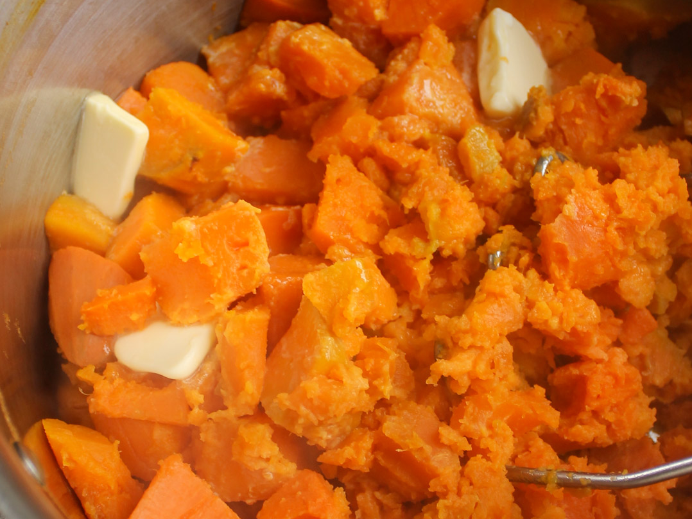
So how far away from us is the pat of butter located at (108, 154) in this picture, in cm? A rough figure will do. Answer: 29 centimetres
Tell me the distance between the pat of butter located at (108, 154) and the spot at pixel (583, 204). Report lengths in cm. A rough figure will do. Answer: 12 centimetres
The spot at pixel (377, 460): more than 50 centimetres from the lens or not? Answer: No
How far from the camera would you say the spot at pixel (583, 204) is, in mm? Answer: 284 millimetres
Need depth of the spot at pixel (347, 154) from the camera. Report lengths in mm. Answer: 301 millimetres
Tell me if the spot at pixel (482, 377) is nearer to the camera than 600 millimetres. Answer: Yes
